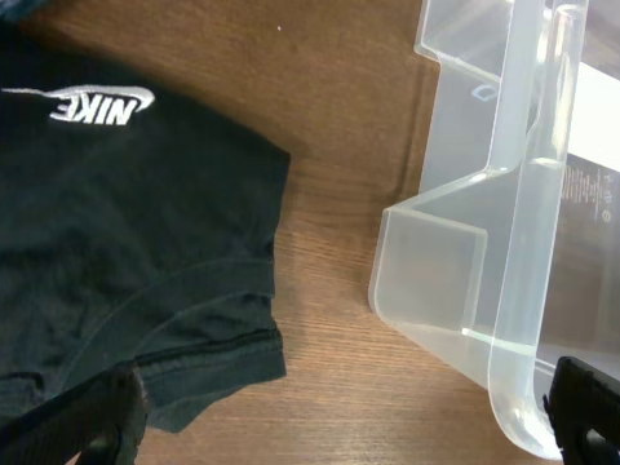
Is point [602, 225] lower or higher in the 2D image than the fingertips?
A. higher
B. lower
A
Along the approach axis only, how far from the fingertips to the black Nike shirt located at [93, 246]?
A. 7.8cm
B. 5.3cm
A
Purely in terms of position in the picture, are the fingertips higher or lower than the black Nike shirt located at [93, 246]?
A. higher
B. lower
B
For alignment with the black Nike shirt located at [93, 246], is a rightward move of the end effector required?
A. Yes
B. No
B
